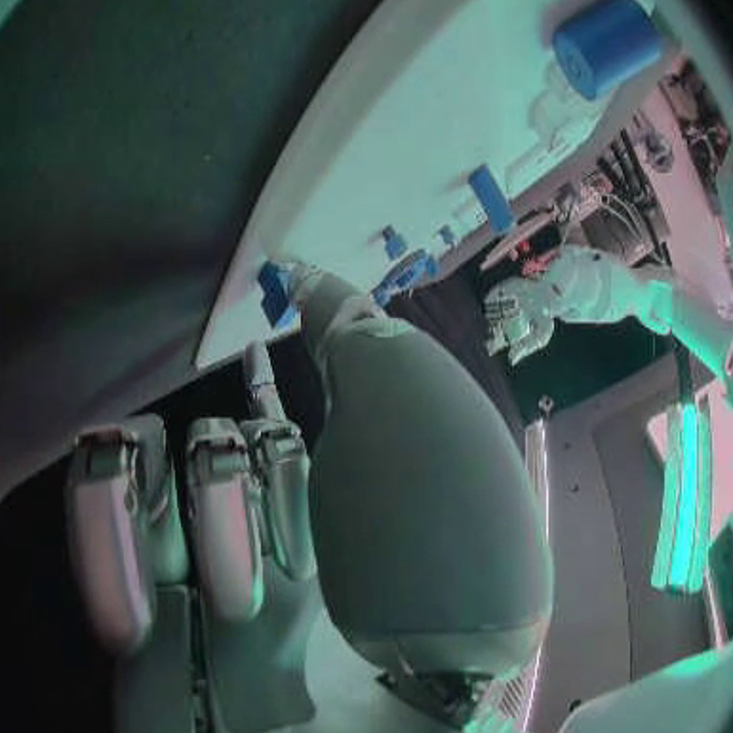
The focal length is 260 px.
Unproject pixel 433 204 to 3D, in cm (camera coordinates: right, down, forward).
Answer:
(4.6, -8.7, 16.1)

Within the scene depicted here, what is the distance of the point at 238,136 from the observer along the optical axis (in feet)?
0.204

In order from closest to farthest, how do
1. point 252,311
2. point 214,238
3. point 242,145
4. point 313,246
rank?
point 242,145 < point 214,238 < point 313,246 < point 252,311

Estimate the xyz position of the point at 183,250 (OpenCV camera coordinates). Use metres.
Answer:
(-0.071, -0.039, 0.082)

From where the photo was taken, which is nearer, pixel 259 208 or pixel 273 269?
pixel 259 208

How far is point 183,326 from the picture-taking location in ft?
0.400

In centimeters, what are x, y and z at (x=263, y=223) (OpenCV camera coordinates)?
(-4.1, -4.8, 9.4)

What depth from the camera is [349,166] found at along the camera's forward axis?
0.267 feet

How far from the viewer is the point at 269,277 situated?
12.3cm

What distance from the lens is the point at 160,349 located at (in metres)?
0.119

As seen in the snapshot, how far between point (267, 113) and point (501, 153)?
0.537ft

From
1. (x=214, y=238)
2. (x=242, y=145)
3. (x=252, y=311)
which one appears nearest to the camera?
(x=242, y=145)

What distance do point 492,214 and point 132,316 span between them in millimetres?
204

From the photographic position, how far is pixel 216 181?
0.070 meters

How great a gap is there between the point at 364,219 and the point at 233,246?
6.5 centimetres

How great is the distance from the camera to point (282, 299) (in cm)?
11.9

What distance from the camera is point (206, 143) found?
0.185 feet

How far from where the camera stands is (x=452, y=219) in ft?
0.866

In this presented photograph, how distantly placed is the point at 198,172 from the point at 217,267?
0.162 ft

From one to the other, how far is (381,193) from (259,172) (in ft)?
0.181

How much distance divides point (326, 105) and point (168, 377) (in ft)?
0.571

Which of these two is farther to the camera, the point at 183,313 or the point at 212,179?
the point at 183,313

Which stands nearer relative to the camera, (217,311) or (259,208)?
(259,208)
